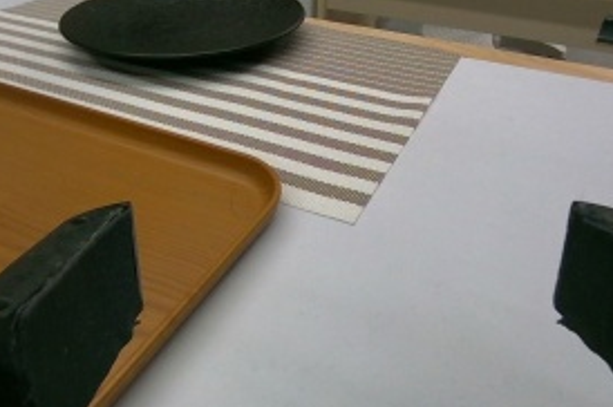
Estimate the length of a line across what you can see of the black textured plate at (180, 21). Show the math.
Actual span ≈ 20.0 cm
Opposite edges: (61, 22), (300, 22)
Span in the image = 300 - 61 = 239 px
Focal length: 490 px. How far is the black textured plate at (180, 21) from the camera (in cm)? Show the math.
Distance = focal length × actual span / span in the image = 490 × 20.0 / 239 = 41.0 cm
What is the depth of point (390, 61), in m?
0.403
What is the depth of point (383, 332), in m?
0.185
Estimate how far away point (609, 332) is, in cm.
8.2
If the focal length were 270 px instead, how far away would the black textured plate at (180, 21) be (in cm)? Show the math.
Distance = focal length × actual span / span in the image = 270 × 20.0 / 239 = 22.6 cm
